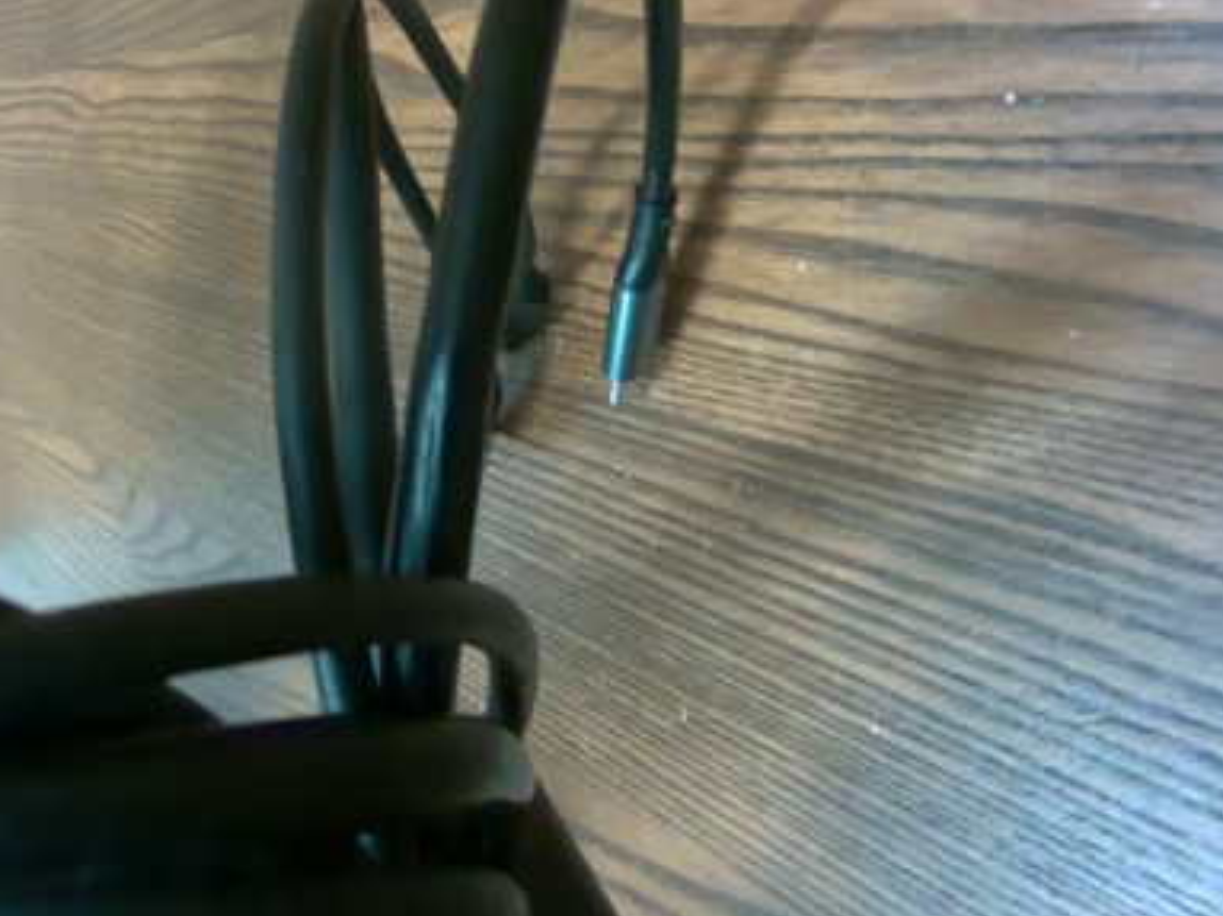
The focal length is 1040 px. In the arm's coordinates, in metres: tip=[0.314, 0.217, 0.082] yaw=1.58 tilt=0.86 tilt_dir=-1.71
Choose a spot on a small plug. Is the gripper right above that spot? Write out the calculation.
Small plug: at (643, 269)
Spot straight below the gripper: (953, 551)
Gap right in the image ≈ -0.059 m
Gap up in the image ≈ 0.036 m
Image right, in the arm's axes = (cos(yaw), sin(yaw)) = (cos(1.58), sin(1.58)) = (-0.009, 1.000)
Image up, in the arm's axes = (-sin(yaw), cos(yaw)) = (-1.000, -0.009)
Move = gap right × image right + gap up × image up = -0.059 × (-0.009, 1.000) + 0.036 × (-1.000, -0.009) = (-0.035, -0.059) m
Goal = tip + move = (0.314, 0.217) + (-0.035, -0.059) = (0.279, 0.158) m
Distance to move = √((-0.035)² + (-0.059)²) = 0.069 m
Lined up (within 0.02 m)? 0.069 ≥ 0.02, so no
